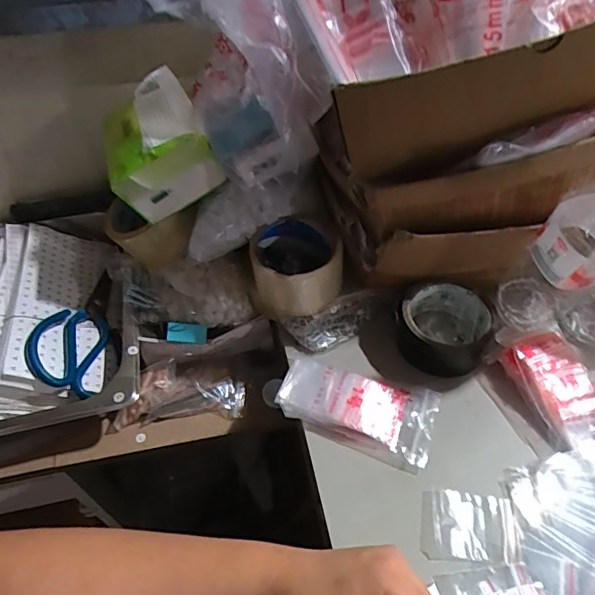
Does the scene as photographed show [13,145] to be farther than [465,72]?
Yes

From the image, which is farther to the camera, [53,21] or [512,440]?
[53,21]

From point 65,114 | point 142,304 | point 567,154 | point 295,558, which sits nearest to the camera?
point 295,558

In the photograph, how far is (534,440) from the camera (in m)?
0.422

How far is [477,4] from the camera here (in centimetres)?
35.2

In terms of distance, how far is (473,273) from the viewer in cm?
49.5

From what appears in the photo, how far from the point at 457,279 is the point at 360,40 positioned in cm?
25.4

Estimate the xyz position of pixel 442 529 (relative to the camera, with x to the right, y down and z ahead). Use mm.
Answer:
(112, 180, 364)

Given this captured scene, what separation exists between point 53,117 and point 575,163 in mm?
574

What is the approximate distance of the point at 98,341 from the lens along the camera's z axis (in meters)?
0.548

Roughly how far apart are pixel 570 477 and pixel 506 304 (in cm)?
18.9

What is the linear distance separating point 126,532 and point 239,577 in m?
0.093

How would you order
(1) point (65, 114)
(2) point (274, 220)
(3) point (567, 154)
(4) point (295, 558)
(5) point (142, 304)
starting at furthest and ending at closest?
(1) point (65, 114) → (5) point (142, 304) → (2) point (274, 220) → (3) point (567, 154) → (4) point (295, 558)

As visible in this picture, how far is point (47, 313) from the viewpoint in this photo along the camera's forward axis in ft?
1.721

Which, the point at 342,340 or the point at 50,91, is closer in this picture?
the point at 342,340

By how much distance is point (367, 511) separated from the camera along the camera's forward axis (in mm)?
391

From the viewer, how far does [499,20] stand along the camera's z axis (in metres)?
0.349

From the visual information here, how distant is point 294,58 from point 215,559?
392mm

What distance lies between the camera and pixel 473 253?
452mm

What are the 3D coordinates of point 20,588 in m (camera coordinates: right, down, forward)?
(-0.174, 0.184, 0.295)

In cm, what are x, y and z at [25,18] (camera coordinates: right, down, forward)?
(-28.2, -28.9, 48.5)

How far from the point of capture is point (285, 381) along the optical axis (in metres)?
0.454

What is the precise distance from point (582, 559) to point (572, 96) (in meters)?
0.348
